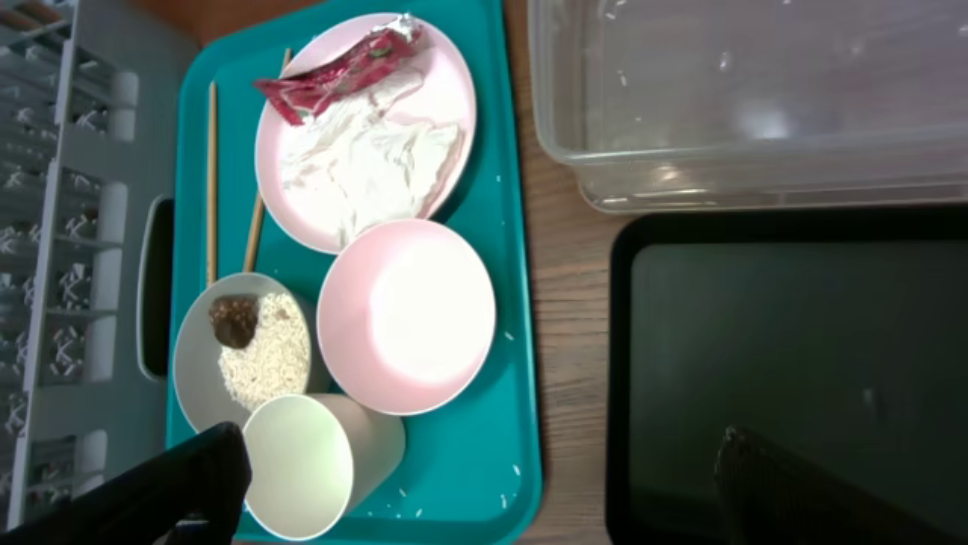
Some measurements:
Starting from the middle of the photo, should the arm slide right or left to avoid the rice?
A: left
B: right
B: right
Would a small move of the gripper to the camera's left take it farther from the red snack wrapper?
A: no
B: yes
A: no
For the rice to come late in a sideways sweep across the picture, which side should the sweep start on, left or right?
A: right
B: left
A: right
